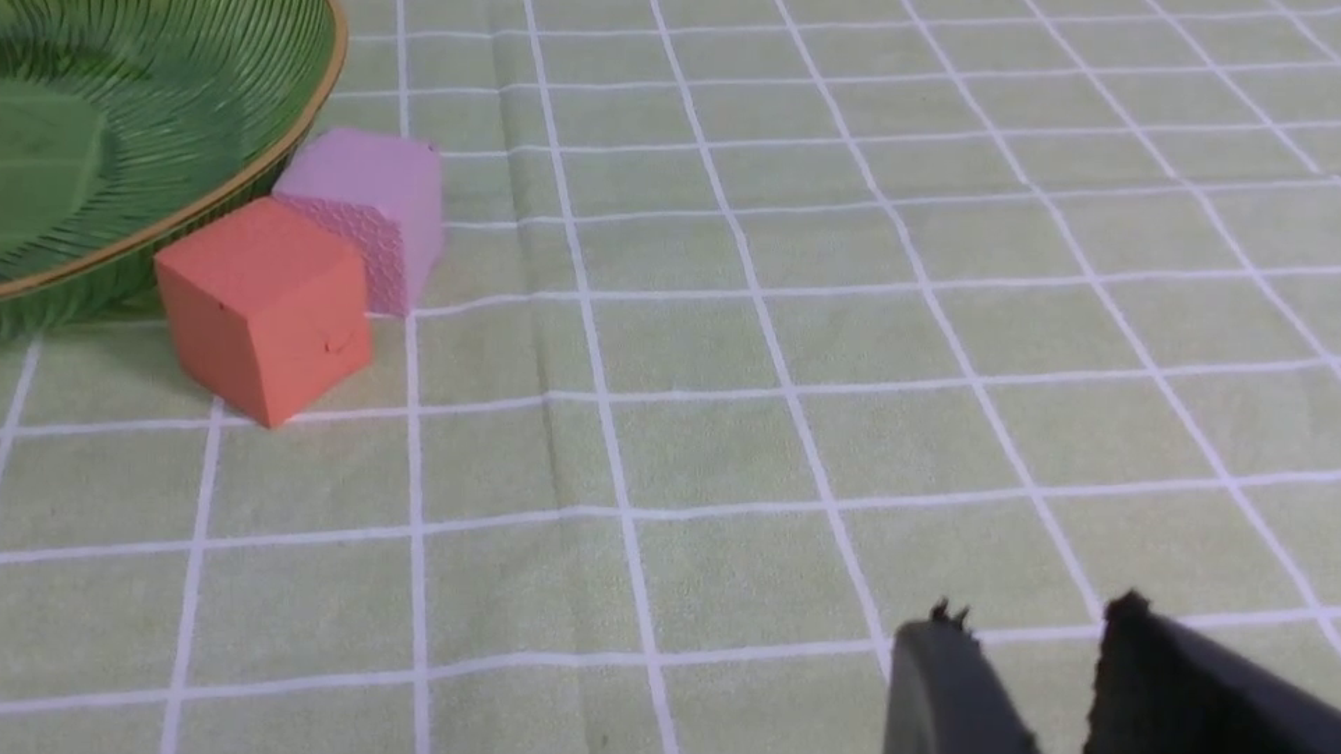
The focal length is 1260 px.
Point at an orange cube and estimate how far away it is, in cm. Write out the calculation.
Pixel: (264, 275)
Endpoints: (178, 359), (363, 262)
Size in the image = sqrt((363 - 178)^2 + (359 - 262)^2) = 209 px
True size: about 5.7 cm
Distance = focal length * true size / size in the image = 1260 * 5.7 / 209 = 34.4 cm
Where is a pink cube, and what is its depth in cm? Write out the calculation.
Pixel: (363, 177)
Endpoints: (321, 134), (434, 265)
Size in the image = sqrt((434 - 321)^2 + (265 - 134)^2) = 173 px
True size: about 4.9 cm
Distance = focal length * true size / size in the image = 1260 * 4.9 / 173 = 35.7 cm
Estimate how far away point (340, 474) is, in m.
0.32
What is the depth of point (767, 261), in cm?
39.1
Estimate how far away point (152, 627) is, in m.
0.28
